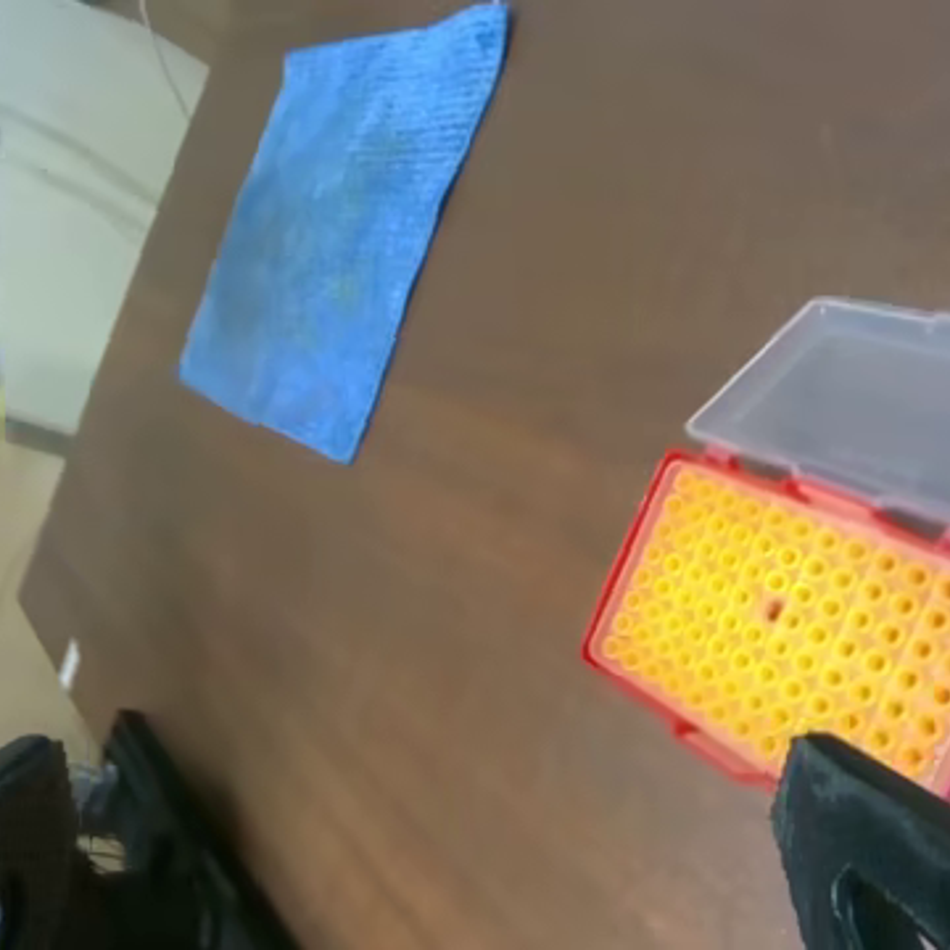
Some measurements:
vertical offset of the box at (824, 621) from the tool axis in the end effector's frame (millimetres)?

Down: 85mm

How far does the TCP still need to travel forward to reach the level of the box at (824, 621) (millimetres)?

135mm

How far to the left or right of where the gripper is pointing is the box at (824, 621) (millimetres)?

Right: 117mm

